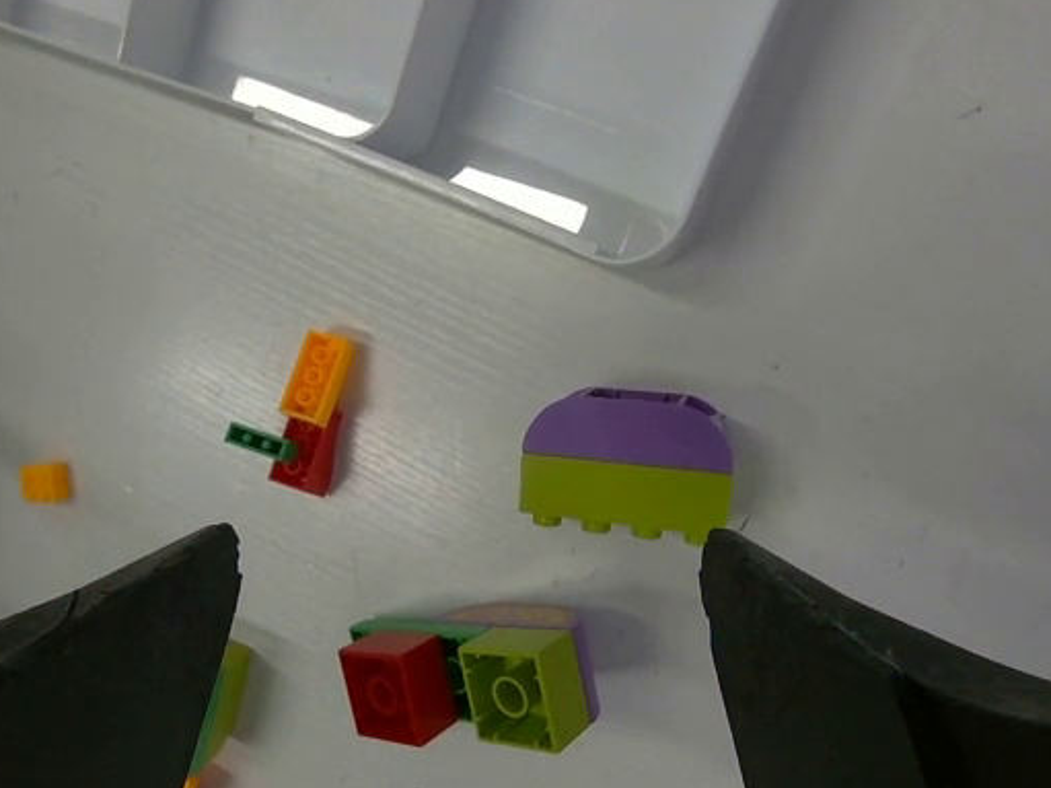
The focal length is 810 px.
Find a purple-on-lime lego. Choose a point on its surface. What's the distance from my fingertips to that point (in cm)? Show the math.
Where the fingertips would meet: pixel (466, 544), depth ≈ 14.9 cm
Purple-on-lime lego: pixel (628, 451), depth ≈ 24.3 cm
Forward = object depth - fingertip depth = 24.3 - 14.9 = 9.4 cm
Right of the fingertips ≈ 4.5 cm
Down from the fingertips ≈ -1.6 cm
Distance = sqrt(forward^2 + right^2 + down^2) = sqrt(9.4^2 + 4.5^2 + (-1.6)^2) = 10.5 cm
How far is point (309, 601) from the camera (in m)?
0.319
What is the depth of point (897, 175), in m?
0.240
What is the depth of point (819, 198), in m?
0.247
